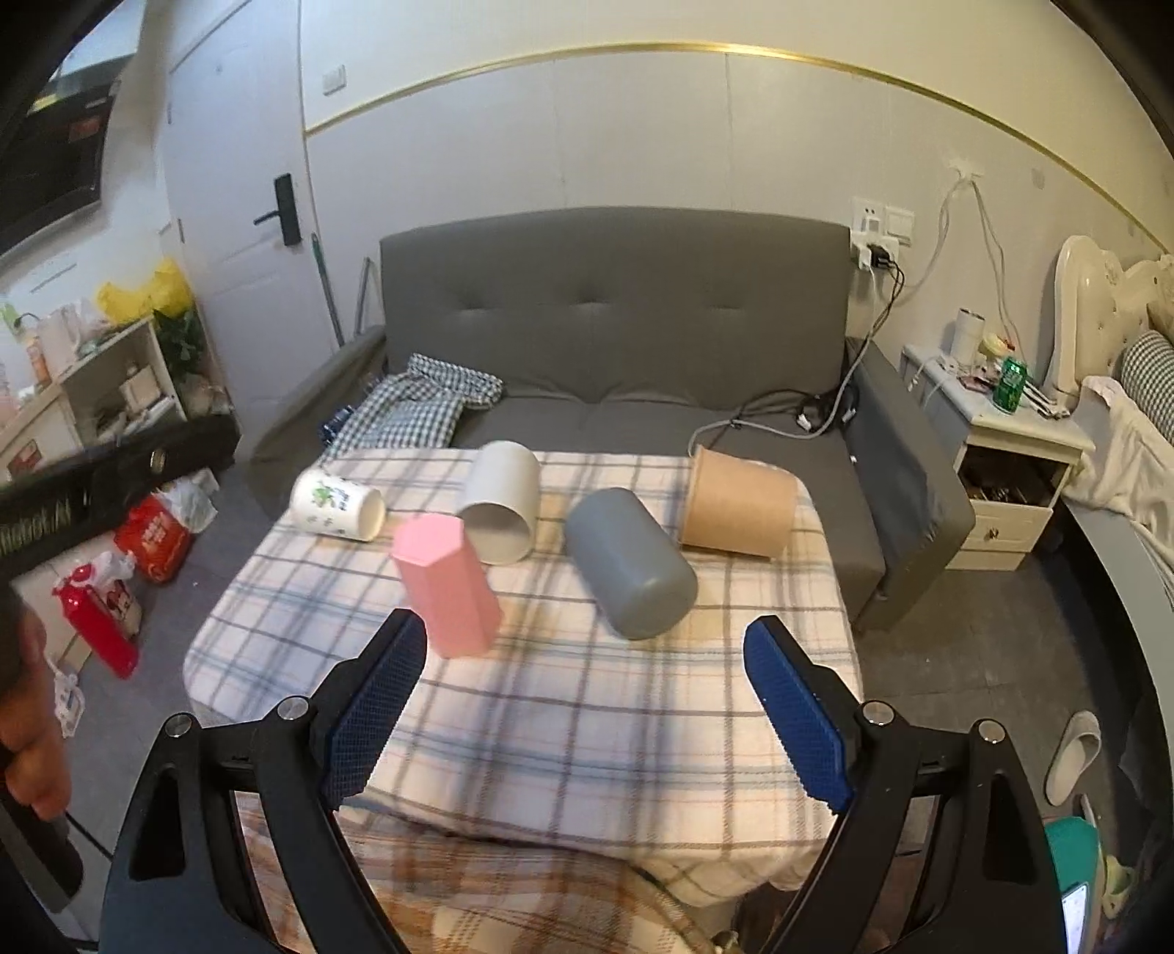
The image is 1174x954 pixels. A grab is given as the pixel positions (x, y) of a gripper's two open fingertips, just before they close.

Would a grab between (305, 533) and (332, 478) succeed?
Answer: Yes

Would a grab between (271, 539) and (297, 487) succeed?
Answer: No

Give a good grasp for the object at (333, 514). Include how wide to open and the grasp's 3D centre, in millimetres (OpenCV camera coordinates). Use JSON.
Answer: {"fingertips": [[335, 541], [381, 484]], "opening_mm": 88, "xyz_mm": [-227, 18, 410]}

